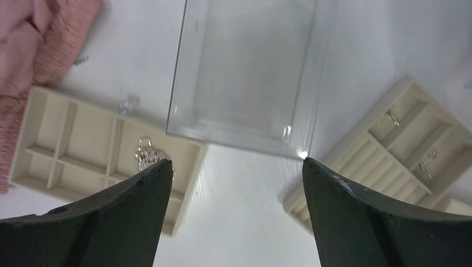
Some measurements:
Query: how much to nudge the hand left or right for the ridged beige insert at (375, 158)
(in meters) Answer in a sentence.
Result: To be in line with the ridged beige insert at (375, 158), the fingertips should slide 0.187 m to the right.
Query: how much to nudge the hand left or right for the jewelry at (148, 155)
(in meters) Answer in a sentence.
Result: To be in line with the jewelry at (148, 155), the fingertips should slide 0.122 m to the left.
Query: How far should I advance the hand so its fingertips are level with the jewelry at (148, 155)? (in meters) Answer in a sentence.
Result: The jewelry at (148, 155) lies ahead of the gripper tips, along the gripper axis, by 0.105 m.
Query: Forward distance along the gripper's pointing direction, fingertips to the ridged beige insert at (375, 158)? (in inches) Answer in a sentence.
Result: Looking down the gripper's axis, the fingertips are behind the ridged beige insert at (375, 158) by 3.9 in.
